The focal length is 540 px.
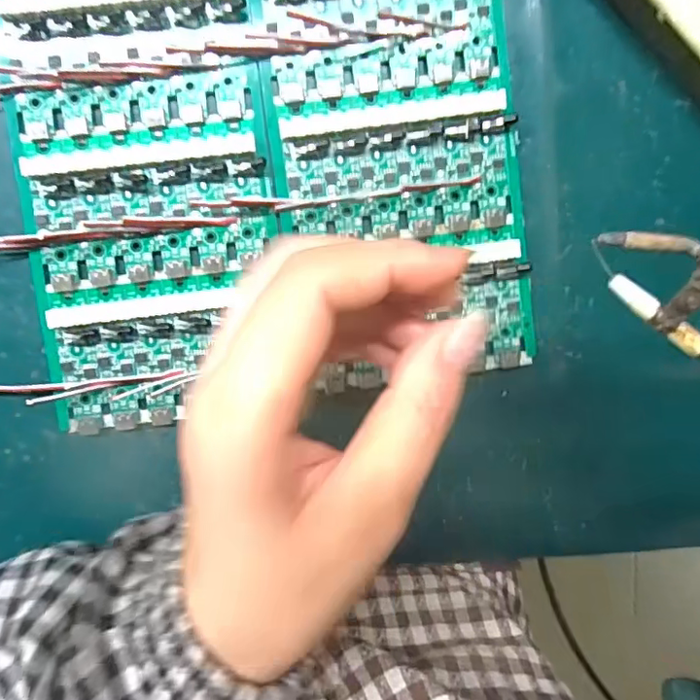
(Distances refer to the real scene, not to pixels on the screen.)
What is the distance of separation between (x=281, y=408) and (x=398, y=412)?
3.1 cm

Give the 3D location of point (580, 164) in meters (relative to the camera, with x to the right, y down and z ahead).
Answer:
(0.104, -0.084, 0.248)

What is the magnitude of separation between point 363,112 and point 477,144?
5.2 centimetres

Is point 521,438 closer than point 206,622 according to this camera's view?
No

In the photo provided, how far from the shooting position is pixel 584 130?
245 millimetres

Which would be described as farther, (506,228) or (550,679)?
(550,679)

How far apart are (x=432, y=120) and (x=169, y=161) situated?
11.2cm

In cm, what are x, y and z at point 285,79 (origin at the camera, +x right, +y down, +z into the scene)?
(-2.7, -11.5, 22.2)

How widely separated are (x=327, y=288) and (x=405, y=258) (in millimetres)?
23

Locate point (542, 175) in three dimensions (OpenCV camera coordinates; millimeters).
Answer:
(86, -79, 246)

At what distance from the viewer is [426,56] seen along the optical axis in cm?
22.7

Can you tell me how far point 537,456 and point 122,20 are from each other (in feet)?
0.864

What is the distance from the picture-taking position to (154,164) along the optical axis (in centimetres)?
21.7

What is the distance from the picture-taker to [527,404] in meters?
0.262

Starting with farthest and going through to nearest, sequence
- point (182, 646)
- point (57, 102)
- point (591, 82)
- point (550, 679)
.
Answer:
point (550, 679), point (591, 82), point (57, 102), point (182, 646)

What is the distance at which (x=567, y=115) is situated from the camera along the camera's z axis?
9.52 inches

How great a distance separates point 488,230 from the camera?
0.244 meters

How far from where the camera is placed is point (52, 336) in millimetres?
226

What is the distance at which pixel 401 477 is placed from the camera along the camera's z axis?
0.142 metres

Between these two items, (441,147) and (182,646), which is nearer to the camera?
(182,646)

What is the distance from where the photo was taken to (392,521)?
144 mm

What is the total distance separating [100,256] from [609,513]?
0.263m

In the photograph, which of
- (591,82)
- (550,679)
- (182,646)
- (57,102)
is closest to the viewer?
(182,646)
